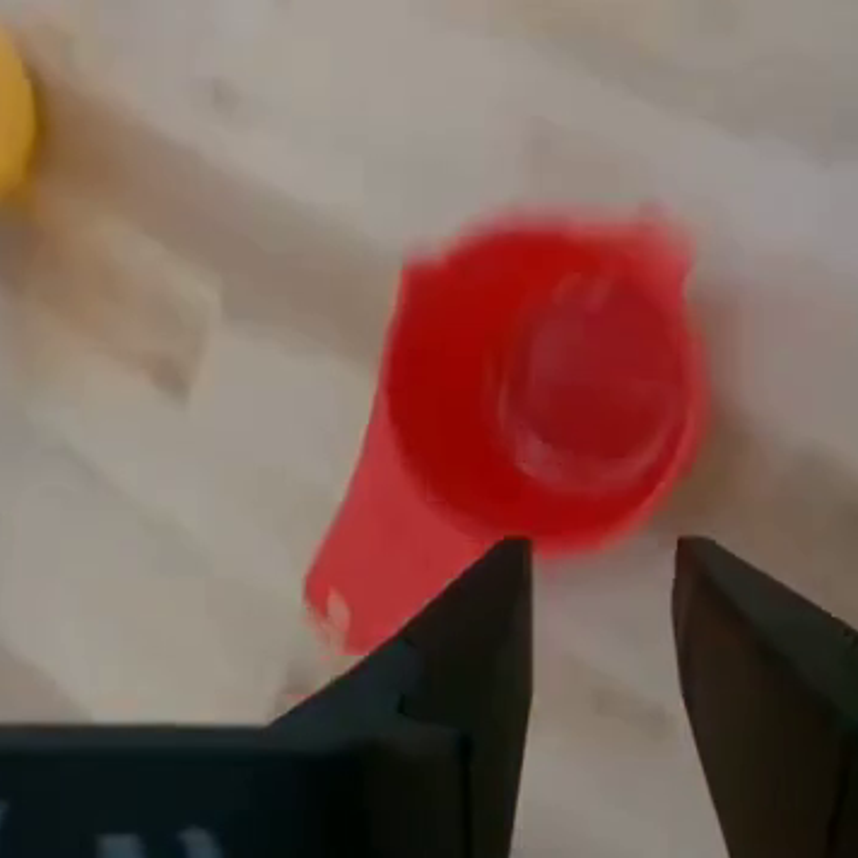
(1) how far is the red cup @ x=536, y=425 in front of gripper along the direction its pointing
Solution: Approximately 11.9 cm
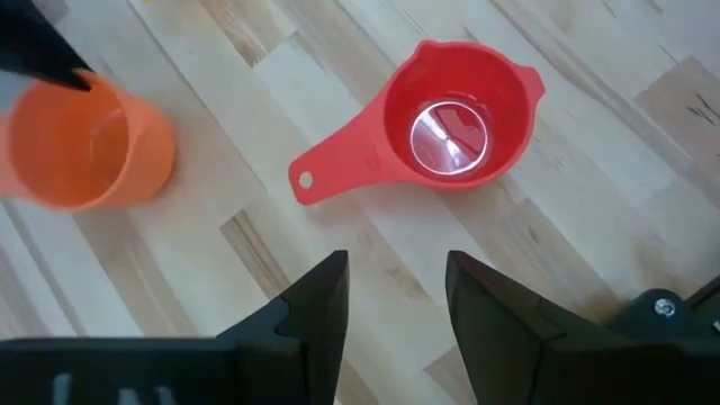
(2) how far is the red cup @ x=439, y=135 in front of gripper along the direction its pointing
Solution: Approximately 13.9 cm
